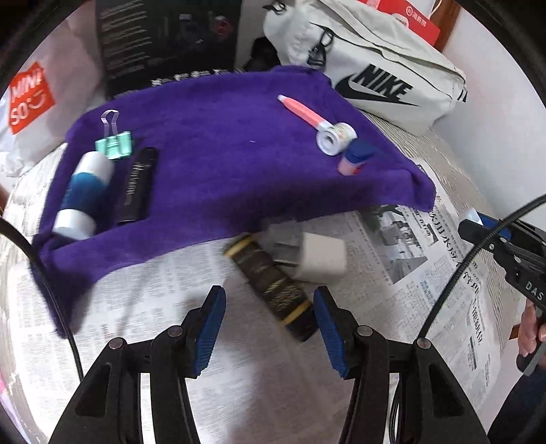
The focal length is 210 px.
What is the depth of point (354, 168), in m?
0.171
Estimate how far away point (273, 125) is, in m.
0.207
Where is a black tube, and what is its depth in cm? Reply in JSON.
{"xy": [137, 184], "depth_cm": 13.8}
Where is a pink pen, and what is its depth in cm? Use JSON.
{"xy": [302, 111], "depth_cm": 21.5}
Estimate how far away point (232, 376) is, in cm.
10.6
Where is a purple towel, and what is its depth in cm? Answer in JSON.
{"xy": [222, 164], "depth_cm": 17.1}
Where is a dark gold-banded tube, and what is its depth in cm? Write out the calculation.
Position in the image: (273, 287)
Edges: (235, 238), (314, 333)
Span in pixels = sqrt((314 - 235)**2 + (333 - 238)**2) = 124 px
Physical span ~ 7.8 cm
Distance from the camera = focal length * physical span / span in pixels = 210 * 7.8 / 124 = 13.2 cm
